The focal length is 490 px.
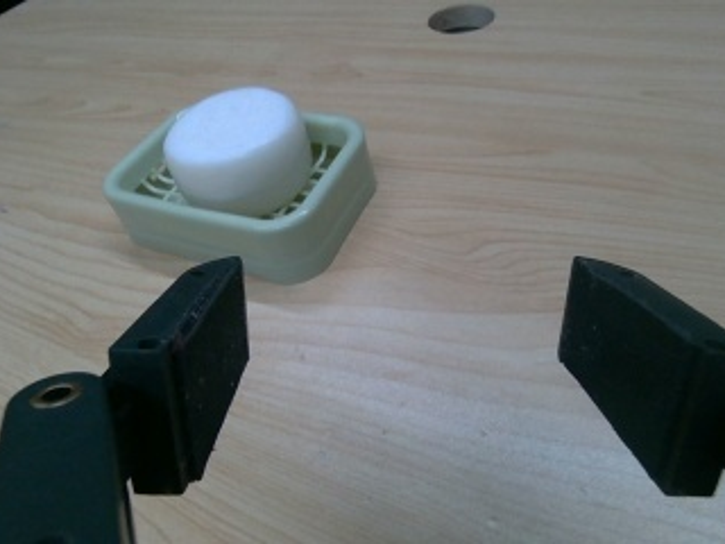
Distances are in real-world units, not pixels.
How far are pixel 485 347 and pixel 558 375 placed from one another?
27mm

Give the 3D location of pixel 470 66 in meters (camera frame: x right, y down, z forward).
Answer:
(0.071, -0.135, 0.323)

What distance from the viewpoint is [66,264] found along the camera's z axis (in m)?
0.260

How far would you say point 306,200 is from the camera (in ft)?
0.686

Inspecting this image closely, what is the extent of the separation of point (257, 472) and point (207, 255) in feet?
0.347

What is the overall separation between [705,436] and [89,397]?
0.280 ft

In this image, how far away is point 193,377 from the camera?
0.075 metres

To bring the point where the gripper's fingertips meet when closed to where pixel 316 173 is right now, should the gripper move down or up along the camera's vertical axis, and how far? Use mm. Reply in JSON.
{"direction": "up", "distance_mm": 56}

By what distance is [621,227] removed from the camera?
0.214 metres

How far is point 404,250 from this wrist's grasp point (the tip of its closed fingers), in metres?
0.116

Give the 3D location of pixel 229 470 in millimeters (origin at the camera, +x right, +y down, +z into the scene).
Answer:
(-47, 70, 173)

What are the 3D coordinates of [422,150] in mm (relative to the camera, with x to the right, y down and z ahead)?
(33, -67, 273)

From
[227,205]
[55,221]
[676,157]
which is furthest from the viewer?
[55,221]

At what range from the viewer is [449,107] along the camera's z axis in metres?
0.296

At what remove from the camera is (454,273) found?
21.3 cm

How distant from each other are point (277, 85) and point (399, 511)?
0.294 m

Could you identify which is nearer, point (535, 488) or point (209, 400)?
point (209, 400)

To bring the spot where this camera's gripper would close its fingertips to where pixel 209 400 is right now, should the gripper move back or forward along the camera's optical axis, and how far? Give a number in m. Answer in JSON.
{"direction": "back", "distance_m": 0.032}

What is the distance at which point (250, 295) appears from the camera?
0.223 metres

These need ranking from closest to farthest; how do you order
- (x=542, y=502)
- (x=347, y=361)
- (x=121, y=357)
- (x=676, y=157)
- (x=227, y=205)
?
1. (x=121, y=357)
2. (x=542, y=502)
3. (x=347, y=361)
4. (x=227, y=205)
5. (x=676, y=157)

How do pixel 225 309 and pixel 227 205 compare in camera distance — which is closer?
pixel 225 309

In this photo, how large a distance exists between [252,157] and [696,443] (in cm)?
18.4

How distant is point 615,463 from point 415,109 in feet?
0.723

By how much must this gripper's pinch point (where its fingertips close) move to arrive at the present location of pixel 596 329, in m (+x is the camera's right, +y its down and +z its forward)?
(0.034, 0.004, -0.022)

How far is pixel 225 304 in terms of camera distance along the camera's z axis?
89 millimetres

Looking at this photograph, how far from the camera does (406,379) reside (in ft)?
0.606
